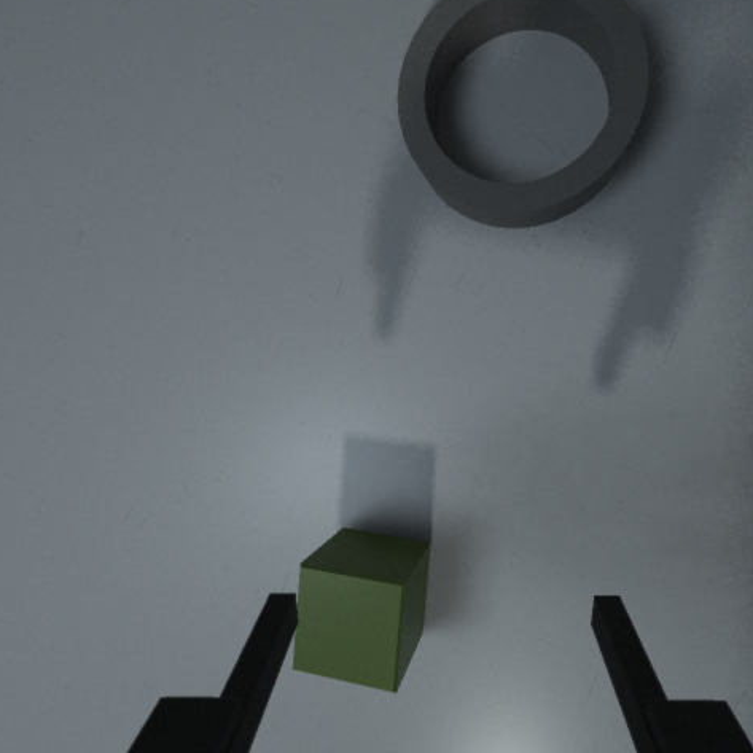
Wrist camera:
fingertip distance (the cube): 2.1 inches
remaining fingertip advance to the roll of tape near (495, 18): 4.6 inches
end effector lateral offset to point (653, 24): 3.5 inches right
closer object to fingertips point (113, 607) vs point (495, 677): point (495, 677)
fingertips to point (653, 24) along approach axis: 4.5 inches
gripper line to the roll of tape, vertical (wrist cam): 7.8 inches up
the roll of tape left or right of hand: right
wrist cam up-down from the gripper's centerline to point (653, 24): 7.7 inches up
